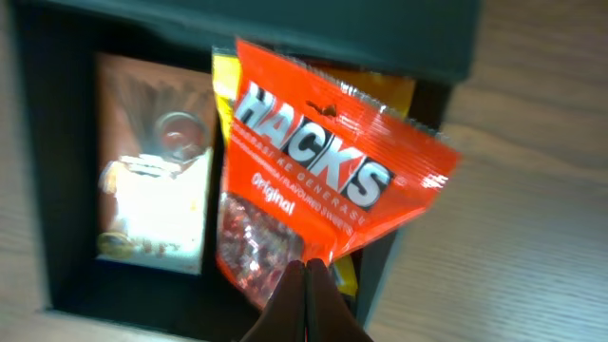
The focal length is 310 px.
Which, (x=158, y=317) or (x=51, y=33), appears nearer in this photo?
(x=51, y=33)

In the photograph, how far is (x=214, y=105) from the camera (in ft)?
0.605

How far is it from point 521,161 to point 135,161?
264mm

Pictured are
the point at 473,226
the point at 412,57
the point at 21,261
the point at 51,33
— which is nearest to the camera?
the point at 412,57

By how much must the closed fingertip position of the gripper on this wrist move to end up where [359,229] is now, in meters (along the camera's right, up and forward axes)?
(0.024, 0.010, 0.032)

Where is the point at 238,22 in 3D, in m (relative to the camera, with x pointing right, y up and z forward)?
(-0.024, 0.058, 0.121)

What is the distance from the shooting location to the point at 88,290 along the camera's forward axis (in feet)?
0.655

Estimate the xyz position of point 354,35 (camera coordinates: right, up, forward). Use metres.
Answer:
(0.021, 0.052, 0.120)

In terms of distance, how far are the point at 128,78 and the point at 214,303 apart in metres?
0.153

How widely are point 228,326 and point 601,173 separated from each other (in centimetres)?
27.6

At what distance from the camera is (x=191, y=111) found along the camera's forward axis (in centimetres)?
18.7

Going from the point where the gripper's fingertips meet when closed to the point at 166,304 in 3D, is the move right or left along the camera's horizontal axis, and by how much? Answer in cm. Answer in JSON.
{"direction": "left", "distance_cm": 8.8}

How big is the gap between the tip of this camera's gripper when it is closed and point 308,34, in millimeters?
92

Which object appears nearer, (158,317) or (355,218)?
(355,218)

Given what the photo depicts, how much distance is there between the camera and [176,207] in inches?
8.23

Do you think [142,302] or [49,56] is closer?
[49,56]

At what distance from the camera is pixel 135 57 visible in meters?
0.204

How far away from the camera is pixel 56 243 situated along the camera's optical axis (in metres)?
0.183

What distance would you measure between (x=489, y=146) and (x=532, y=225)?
76 mm

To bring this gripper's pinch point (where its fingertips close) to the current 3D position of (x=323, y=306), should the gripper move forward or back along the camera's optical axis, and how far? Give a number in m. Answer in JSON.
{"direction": "back", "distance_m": 0.030}

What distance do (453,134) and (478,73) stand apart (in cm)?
4.1

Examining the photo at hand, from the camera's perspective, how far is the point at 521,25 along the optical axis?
0.612 ft

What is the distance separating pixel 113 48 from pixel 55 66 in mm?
40

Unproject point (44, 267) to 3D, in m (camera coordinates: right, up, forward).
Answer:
(-0.151, -0.057, 0.179)

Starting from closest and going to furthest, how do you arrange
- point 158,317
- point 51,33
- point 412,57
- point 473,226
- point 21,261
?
point 412,57 → point 51,33 → point 158,317 → point 473,226 → point 21,261

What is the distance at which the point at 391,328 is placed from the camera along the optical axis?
27.7 cm

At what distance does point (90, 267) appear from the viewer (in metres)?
0.214
